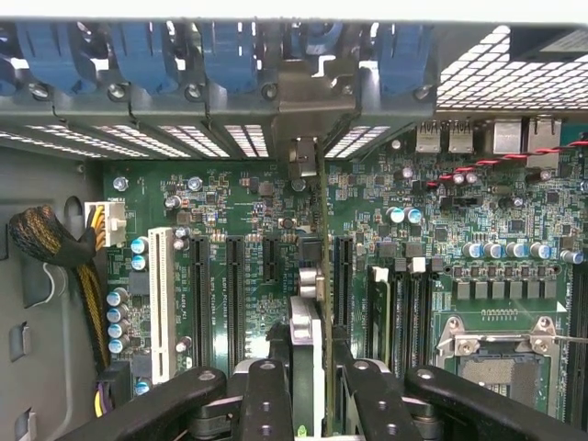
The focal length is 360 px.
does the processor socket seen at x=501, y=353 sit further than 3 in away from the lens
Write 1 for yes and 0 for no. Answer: 1
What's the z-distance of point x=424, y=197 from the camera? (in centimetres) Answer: Approx. 21.0 cm
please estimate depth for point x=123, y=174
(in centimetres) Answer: Approx. 20.4 cm
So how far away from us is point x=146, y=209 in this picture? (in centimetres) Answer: Approx. 20.6 cm
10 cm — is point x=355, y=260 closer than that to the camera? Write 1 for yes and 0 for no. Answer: 0
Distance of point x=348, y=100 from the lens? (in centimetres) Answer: Approx. 9.8 cm
